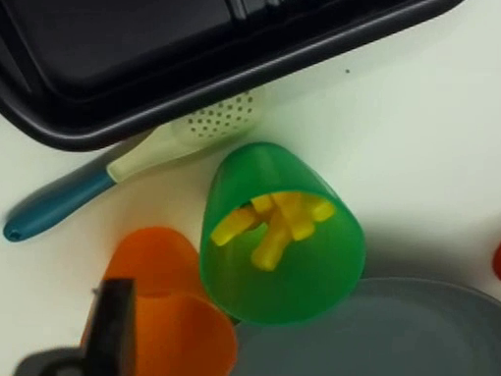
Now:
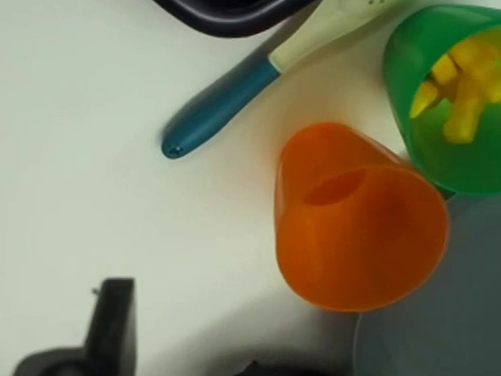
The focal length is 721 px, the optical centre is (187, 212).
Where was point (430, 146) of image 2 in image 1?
[234, 271]
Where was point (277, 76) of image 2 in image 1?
[113, 184]
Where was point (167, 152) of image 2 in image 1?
[8, 235]
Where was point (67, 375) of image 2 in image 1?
on the gripper
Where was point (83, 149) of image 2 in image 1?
out of view
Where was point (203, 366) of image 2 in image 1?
out of view
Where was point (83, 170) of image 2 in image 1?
out of view
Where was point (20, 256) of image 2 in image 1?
out of view
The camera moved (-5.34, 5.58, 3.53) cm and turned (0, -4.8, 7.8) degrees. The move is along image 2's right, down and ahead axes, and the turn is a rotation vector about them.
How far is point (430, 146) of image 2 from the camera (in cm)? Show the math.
In image 1: (234, 271)
Lens distortion: small
Without the rotation = (234, 271) rotated by (0, 4.8, -7.8) degrees = (303, 260)
Shift in x = 303 - 430 = -127 px
Pixels from centre = 303 - 187 = 116 px
Depth = (focal length · move right - pixels from centre · move ahead) / shift = (721 · (-5.34) - 116 · 3.53) / (-127) = (-3850.14 - 409.48) / (-127) = -4259.62 / (-127) = 33.5 cm
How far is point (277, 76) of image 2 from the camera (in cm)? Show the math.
In image 1: (113, 184)
Lens distortion: small
Without the rotation = (113, 184) rotated by (0, 4.8, -7.8) degrees = (170, 190)
Shift in y = 190 - 76 = 114 px
Pixels from centre = 190 - 212 = -22 px
Depth = (focal length · move down - pixels from centre · move ahead) / shift = (721 · 5.58 - (-22) · 3.53) / 114 = (4023.18 - (-77.66)) / 114 = 4100.84 / 114 = 36.0 cm
